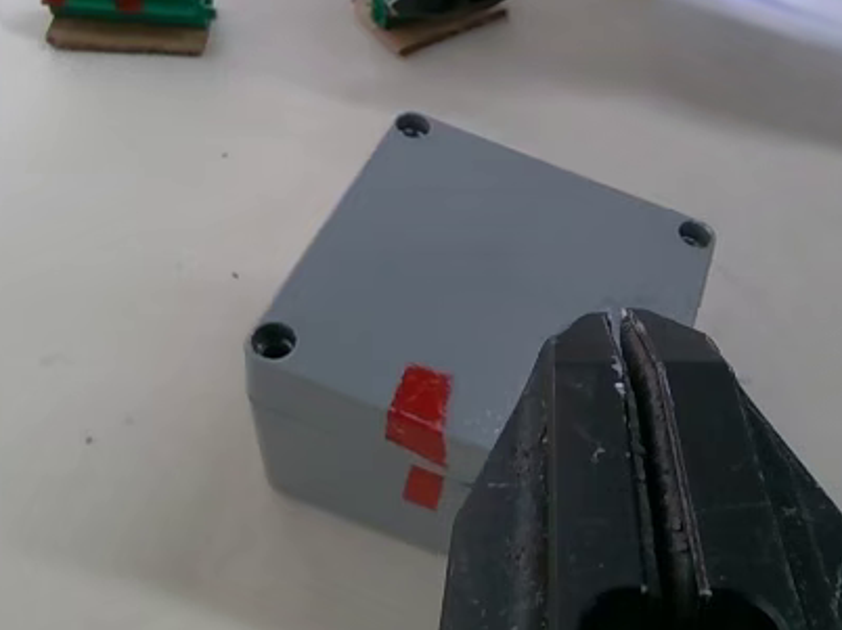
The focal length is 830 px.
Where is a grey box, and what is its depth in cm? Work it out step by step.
Pixel: (461, 248)
Edge pixels: (345, 516), (573, 175)
Apparent size = √((573 - 345)² + (516 - 175)²) = 410 px
True size ≈ 8.9 cm
Distance from the camera = focal length × true size / apparent size = 830 × 8.9 / 410 = 18.0 cm
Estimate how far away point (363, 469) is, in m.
0.16
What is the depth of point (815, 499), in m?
0.07
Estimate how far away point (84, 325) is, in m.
0.20
